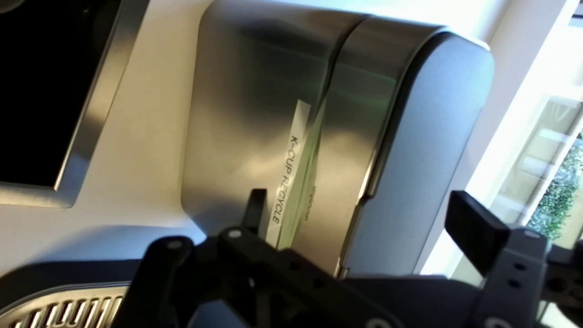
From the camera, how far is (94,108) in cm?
27.5

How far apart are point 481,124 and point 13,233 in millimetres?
811

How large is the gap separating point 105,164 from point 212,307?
0.17 meters

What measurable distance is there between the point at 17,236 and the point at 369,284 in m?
0.31

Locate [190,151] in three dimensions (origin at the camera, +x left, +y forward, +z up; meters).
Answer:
(0.106, 0.340, 0.014)

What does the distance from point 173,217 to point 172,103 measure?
5.05 inches

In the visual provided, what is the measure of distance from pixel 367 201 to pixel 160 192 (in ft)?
0.79

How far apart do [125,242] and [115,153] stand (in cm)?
10.0

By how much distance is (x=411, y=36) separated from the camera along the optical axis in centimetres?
17.7

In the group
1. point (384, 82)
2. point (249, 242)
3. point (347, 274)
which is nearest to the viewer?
point (249, 242)

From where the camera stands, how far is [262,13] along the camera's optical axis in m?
0.26

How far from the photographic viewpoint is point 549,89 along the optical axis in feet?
2.92

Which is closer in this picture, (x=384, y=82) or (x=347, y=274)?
(x=384, y=82)

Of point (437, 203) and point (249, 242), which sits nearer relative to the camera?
point (249, 242)

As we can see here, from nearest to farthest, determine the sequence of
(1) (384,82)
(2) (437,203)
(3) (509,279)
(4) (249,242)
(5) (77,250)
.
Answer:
(3) (509,279) → (4) (249,242) → (1) (384,82) → (2) (437,203) → (5) (77,250)

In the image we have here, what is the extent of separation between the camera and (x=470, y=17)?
66.1 centimetres

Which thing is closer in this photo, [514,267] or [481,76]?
[514,267]

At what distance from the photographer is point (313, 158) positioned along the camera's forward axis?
21.5 centimetres

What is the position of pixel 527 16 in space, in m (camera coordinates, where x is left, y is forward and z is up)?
(-0.501, 0.719, 0.320)

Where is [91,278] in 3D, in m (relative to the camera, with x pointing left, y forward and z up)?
(0.183, 0.302, -0.102)

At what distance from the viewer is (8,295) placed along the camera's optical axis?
264mm

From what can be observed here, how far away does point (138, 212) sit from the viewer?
1.114ft

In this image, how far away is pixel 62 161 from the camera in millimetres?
275
